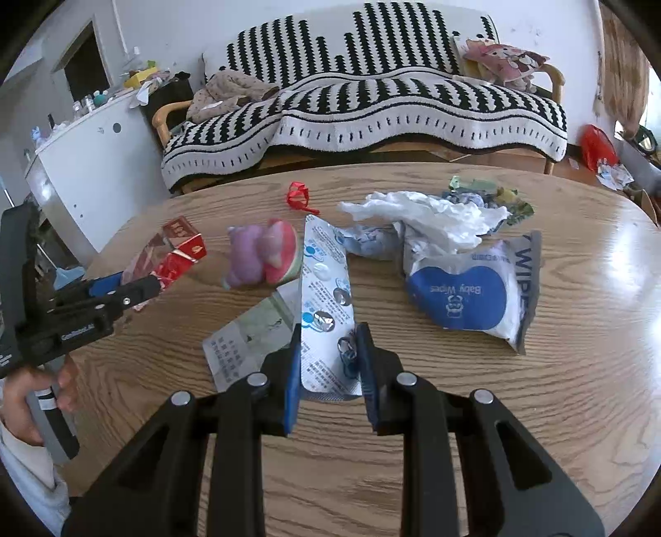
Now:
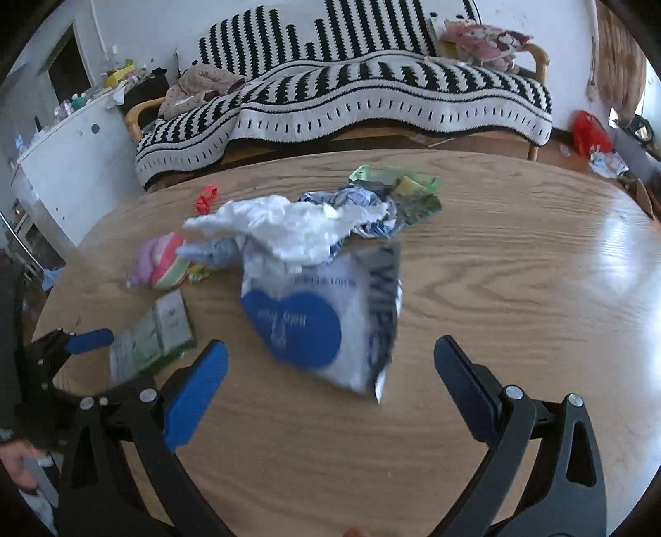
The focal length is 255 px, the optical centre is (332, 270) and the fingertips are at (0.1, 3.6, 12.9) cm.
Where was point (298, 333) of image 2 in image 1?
[473, 300]
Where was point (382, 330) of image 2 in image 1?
[525, 295]
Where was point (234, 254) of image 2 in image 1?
[383, 240]
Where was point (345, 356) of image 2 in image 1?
[508, 315]
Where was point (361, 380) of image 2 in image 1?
[515, 332]
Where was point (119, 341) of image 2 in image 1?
[218, 336]
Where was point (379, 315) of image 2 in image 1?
[521, 285]
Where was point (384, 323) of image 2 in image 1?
[525, 290]
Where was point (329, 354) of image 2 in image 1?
[499, 314]
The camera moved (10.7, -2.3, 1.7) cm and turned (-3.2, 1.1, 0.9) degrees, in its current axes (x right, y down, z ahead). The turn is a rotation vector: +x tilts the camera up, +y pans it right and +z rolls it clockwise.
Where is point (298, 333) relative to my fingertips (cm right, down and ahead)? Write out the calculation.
In image 1: (473, 300)
Lens distortion: too large to triangulate
Depth by eye ≈ 12.8 cm
Right of the camera = (x - centre x) × depth / focal length = (298 - 332) × 12.8 / 255 = -1.7 cm
Down from the camera = (y - centre y) × depth / focal length = (333 - 270) × 12.8 / 255 = 3.2 cm
From the fingertips = (right, down, depth) - fingertips = (-1.7, 3.2, 12.8) - (0.1, 3.6, 12.9) = (-1.8, -0.4, -0.1) cm
Would the fingertips close on that exact spot? yes
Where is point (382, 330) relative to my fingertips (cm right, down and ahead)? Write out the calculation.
In image 1: (525, 295)
Lens distortion: too large to triangulate
Depth by eye ≈ 12.2 cm
Right of the camera = (x - centre x) × depth / focal length = (382 - 332) × 12.2 / 255 = 2.4 cm
Down from the camera = (y - centre y) × depth / focal length = (330 - 270) × 12.2 / 255 = 2.9 cm
From the fingertips = (right, down, depth) - fingertips = (2.4, 2.9, 12.2) - (0.1, 3.6, 12.9) = (2.3, -0.7, -0.7) cm
Would the fingertips close on that exact spot? maybe
